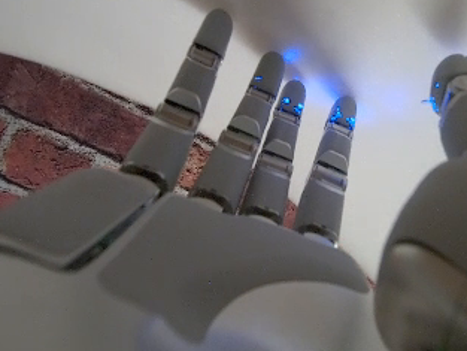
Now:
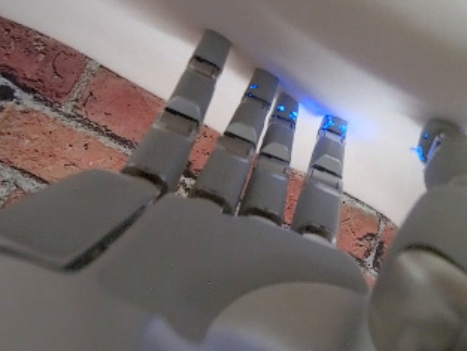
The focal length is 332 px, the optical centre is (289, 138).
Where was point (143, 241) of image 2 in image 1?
on the gripper
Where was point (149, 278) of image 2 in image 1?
on the gripper
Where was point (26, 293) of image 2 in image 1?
on the gripper
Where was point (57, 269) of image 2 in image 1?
on the gripper
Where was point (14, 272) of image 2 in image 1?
on the gripper
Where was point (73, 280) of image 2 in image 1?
on the gripper
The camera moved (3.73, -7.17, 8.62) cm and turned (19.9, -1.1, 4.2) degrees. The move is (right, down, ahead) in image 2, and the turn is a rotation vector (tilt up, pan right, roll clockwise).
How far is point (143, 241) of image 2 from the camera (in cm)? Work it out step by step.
In image 1: it moves with the camera, so can't triangulate
Depth ≈ 6.1 cm
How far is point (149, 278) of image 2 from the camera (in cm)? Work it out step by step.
In image 1: it moves with the camera, so can't triangulate
Depth ≈ 5.6 cm
